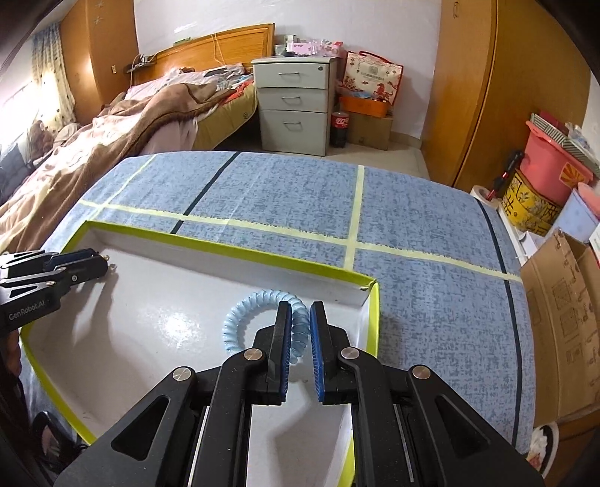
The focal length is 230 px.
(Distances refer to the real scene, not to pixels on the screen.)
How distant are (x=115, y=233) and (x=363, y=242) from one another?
21.8 cm

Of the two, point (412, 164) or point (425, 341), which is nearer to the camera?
point (425, 341)

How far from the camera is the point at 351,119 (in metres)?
1.22

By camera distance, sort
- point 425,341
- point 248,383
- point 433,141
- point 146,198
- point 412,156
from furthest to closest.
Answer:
point 412,156 → point 433,141 → point 146,198 → point 425,341 → point 248,383

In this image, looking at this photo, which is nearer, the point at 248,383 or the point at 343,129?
the point at 248,383

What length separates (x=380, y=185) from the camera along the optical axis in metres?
0.22

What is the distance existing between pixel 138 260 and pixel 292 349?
0.496ft

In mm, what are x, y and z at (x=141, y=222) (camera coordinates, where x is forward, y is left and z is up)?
(201, 166, 31)

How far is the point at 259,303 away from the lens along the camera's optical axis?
0.461 feet

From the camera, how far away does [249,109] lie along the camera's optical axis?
1.03m

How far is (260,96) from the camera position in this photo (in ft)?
3.33

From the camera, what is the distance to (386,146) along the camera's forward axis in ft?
4.28

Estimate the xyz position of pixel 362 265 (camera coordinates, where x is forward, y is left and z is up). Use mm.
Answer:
(165, -47, -10)

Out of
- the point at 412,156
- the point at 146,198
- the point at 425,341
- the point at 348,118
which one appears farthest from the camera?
the point at 412,156

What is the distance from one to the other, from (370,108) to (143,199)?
1353 millimetres

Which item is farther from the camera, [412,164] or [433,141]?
[412,164]

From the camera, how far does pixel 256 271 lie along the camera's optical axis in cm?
14.1

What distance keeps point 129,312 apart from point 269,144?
4.319 ft

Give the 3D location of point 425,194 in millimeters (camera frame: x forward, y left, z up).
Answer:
(216, -136, 61)

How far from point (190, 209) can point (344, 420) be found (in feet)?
0.71

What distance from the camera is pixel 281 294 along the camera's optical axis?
0.14 metres

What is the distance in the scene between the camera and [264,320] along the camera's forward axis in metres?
0.14
